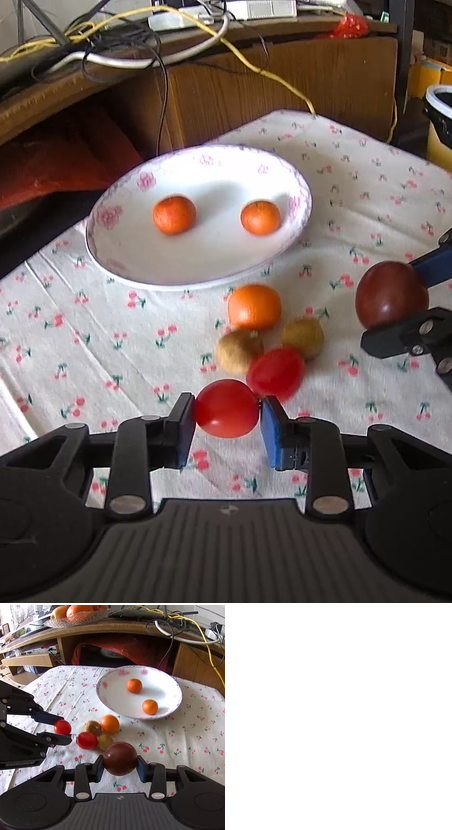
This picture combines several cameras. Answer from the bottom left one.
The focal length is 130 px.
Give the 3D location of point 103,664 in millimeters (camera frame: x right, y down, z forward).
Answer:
(-35, -207, 471)

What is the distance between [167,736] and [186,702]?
0.118 m

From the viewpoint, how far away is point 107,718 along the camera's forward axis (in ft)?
0.715

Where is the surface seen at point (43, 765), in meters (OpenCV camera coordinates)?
(-0.122, 0.080, 0.190)

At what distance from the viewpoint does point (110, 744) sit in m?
0.197

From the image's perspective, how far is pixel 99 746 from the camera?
0.655 feet

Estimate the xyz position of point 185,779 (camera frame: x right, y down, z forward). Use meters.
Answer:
(0.044, 0.037, 0.063)

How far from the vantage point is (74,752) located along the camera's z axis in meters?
0.206

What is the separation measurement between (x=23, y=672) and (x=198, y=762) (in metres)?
1.129

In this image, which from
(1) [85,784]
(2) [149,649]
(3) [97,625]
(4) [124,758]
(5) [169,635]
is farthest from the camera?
(2) [149,649]

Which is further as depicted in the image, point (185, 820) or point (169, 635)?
point (169, 635)

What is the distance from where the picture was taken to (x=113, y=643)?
404 millimetres

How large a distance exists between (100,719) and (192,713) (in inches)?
7.80

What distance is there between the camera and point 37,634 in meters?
0.443

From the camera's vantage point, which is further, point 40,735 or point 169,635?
point 169,635

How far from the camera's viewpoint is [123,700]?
0.898 feet

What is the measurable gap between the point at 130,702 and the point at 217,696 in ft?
0.808

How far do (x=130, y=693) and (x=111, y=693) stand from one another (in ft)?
0.145

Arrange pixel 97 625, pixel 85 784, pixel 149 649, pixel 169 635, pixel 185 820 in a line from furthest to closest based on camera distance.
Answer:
pixel 149 649 → pixel 97 625 → pixel 169 635 → pixel 85 784 → pixel 185 820

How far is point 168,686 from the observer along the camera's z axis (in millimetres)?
276

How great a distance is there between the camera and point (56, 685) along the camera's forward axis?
0.337 metres

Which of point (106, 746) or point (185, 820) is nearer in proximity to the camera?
point (185, 820)

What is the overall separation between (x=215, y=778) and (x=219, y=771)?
0.018 m
